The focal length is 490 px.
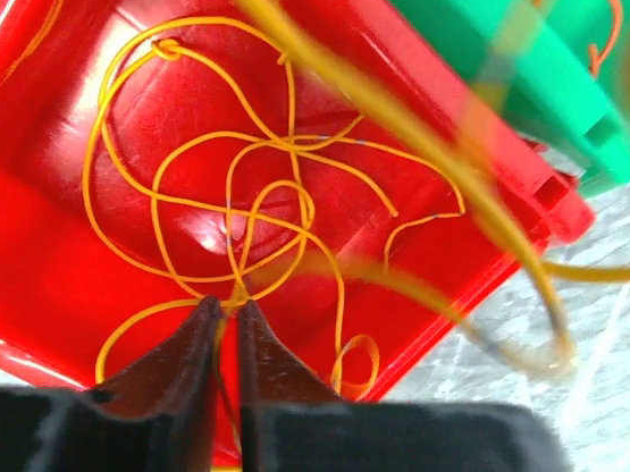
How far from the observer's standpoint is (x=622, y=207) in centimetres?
23.4

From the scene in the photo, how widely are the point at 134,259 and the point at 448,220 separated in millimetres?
123

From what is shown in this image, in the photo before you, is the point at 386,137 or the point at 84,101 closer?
the point at 84,101

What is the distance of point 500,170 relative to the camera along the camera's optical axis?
121 mm

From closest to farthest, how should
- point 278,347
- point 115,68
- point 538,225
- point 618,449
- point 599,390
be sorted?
point 278,347 → point 538,225 → point 115,68 → point 599,390 → point 618,449

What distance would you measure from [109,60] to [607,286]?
0.795 feet

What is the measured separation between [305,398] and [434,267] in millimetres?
127

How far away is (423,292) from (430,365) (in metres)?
0.07

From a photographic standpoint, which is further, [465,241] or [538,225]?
[465,241]

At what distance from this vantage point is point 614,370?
0.910 ft

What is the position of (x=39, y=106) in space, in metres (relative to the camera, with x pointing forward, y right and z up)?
(0.154, -0.092, 0.044)

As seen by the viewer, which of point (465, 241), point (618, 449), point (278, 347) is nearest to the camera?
point (278, 347)

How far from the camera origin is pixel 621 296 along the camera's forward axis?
256 millimetres

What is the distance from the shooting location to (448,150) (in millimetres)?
120

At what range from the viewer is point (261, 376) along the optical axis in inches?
3.34

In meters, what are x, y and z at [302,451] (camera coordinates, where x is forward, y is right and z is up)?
(0.031, -0.001, -0.014)

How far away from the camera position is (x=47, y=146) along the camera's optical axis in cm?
16.1

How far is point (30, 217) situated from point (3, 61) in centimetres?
7.6

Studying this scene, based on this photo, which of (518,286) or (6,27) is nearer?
(6,27)

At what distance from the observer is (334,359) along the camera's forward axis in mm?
203

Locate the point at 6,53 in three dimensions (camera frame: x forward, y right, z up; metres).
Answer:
(0.088, -0.059, 0.035)

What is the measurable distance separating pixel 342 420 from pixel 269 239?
0.541ft

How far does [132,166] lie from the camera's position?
0.17m
